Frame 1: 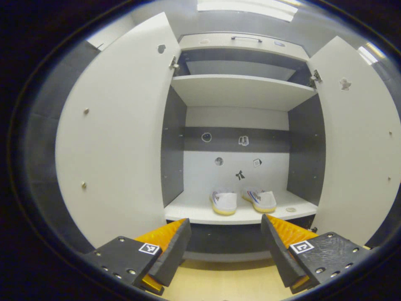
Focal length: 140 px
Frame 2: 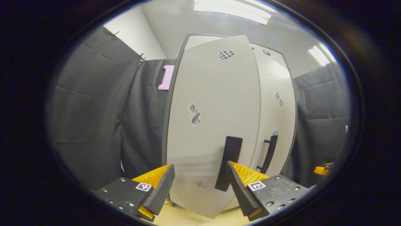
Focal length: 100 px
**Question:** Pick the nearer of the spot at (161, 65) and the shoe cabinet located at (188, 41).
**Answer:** the shoe cabinet located at (188, 41)

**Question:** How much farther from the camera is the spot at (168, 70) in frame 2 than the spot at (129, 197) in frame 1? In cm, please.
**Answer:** 69.9 cm

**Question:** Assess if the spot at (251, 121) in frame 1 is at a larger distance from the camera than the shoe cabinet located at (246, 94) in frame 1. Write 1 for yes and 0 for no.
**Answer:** 1

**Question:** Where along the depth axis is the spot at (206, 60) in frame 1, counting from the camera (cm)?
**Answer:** 43.4 cm

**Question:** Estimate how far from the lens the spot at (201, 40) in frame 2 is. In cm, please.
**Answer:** 35.1 cm

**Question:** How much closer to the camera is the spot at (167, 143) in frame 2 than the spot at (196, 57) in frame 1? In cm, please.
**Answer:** 10.8 cm

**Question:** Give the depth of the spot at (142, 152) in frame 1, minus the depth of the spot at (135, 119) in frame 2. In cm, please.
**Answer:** -56.1 cm

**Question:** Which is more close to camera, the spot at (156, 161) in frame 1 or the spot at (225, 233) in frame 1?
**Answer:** the spot at (156, 161) in frame 1

